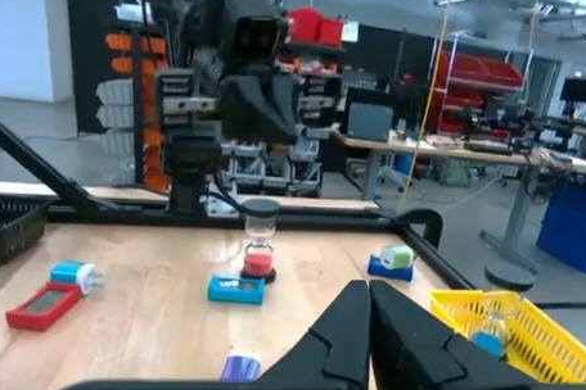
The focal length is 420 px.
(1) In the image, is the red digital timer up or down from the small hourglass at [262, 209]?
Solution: down
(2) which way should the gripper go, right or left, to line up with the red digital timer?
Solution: left
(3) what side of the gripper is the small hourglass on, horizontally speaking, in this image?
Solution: left
